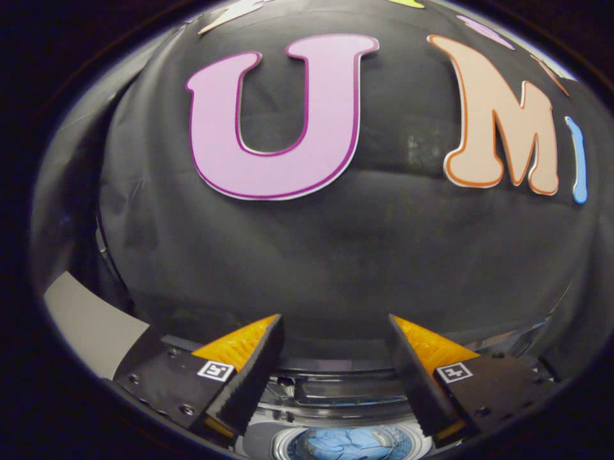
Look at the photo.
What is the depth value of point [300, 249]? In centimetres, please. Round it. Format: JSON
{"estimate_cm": 30}
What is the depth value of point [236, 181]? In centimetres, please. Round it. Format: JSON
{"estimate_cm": 28}
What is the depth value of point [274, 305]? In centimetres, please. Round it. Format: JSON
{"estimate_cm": 35}
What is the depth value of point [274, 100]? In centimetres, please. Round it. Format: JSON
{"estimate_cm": 22}
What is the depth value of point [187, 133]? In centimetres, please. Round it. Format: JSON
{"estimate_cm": 27}
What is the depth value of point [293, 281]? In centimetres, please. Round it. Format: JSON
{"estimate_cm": 32}
